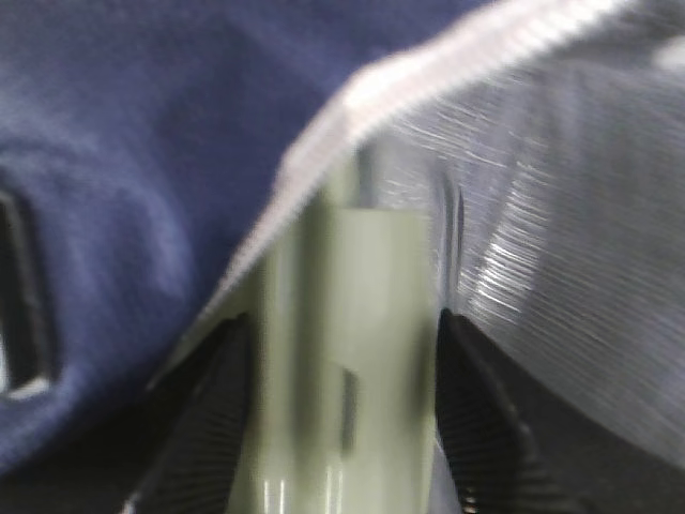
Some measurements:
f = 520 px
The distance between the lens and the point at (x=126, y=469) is 6.4cm.
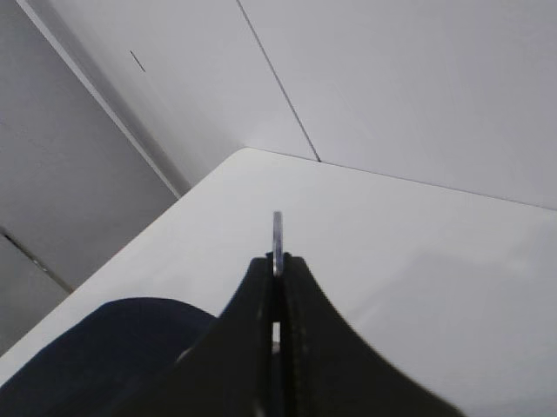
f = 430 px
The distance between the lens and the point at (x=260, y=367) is 6.8cm.
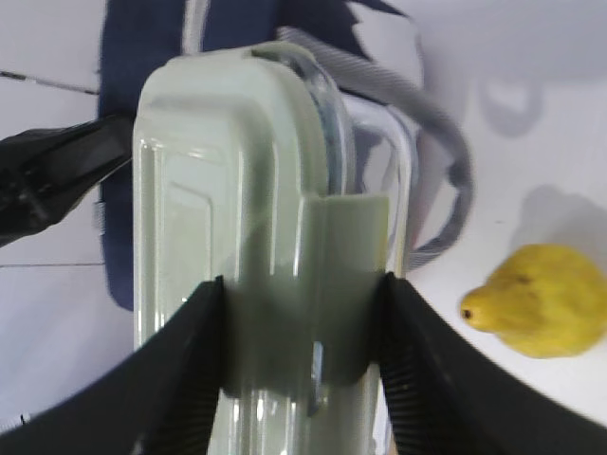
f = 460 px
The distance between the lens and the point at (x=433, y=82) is 39.8cm.
